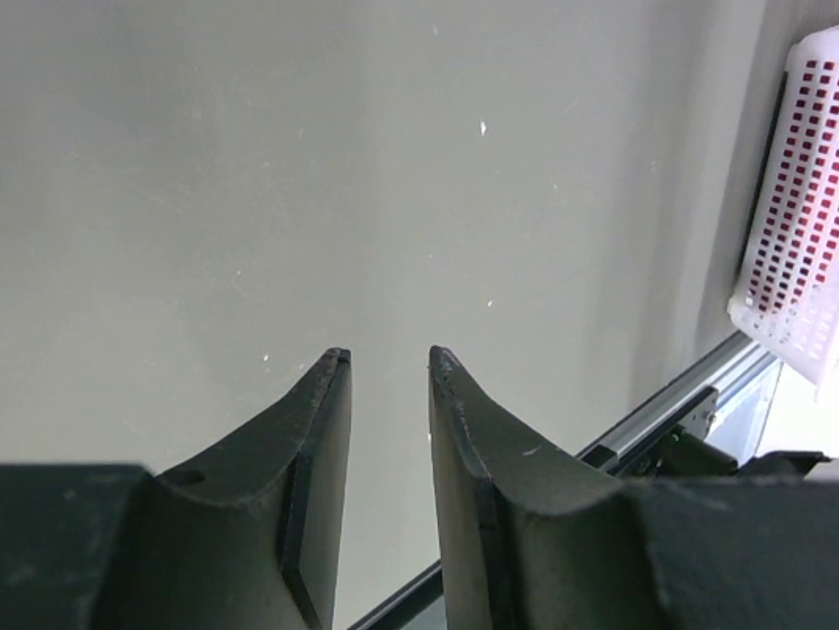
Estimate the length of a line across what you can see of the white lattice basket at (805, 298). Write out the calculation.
Physical size ~ 28.8 cm
Edges: (804, 40), (804, 374)
Size in the image = 374 - 40 = 334 px
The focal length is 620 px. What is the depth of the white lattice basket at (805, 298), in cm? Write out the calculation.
Distance = focal length * physical size / size in the image = 620 * 28.8 / 334 = 53.5 cm
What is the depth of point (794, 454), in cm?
53.8
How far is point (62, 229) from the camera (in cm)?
20.4
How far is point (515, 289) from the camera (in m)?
0.379
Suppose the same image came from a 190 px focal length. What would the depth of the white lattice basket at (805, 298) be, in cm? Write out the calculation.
Distance = focal length * physical size / size in the image = 190 * 28.8 / 334 = 16.4 cm
